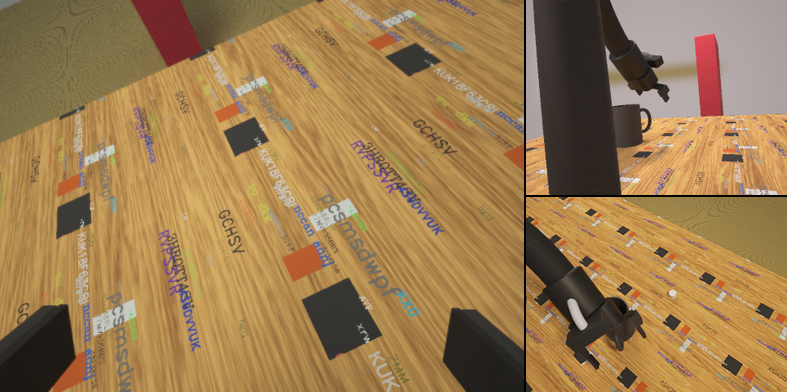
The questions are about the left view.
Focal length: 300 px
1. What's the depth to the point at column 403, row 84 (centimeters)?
27.3 cm
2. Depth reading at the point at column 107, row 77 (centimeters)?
207.1 cm
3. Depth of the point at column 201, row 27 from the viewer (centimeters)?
214.1 cm
